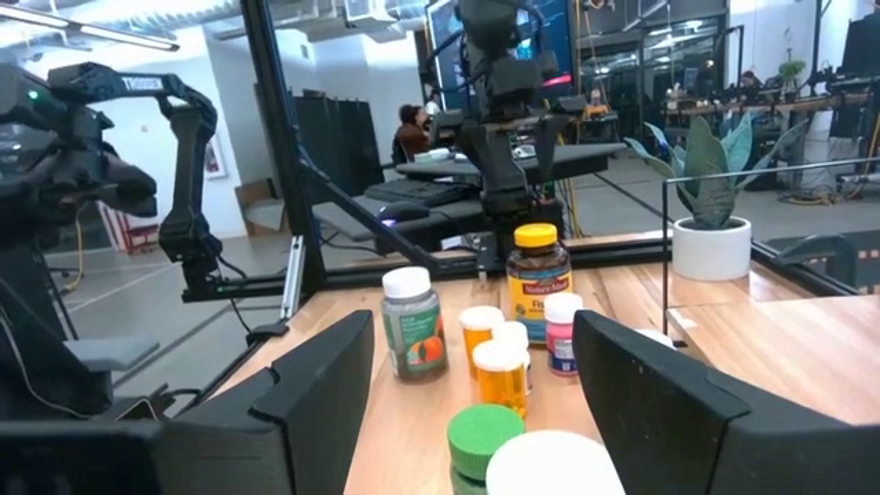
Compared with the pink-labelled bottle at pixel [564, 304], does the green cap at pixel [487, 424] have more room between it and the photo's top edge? yes
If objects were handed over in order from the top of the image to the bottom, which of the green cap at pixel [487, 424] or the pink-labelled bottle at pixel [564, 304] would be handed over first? the pink-labelled bottle
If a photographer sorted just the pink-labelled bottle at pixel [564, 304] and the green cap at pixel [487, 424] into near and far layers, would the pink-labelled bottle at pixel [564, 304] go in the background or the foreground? the background
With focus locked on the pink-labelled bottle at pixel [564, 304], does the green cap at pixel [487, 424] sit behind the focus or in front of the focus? in front of the focus
